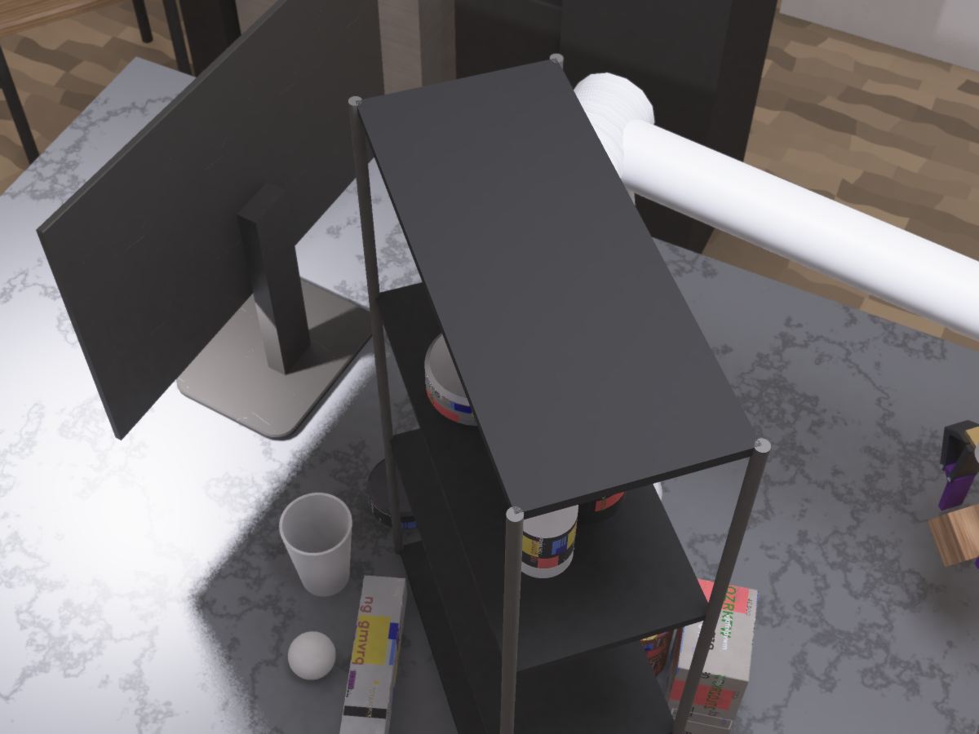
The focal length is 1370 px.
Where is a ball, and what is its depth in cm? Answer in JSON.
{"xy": [312, 655], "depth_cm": 139.7}
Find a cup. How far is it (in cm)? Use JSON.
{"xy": [316, 534], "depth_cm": 148.7}
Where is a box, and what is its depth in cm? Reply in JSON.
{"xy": [719, 663], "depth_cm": 126.7}
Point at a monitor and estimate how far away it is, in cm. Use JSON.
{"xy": [225, 229], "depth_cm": 144.5}
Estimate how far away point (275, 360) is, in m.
1.644
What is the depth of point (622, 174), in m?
1.122
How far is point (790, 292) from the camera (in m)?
1.754
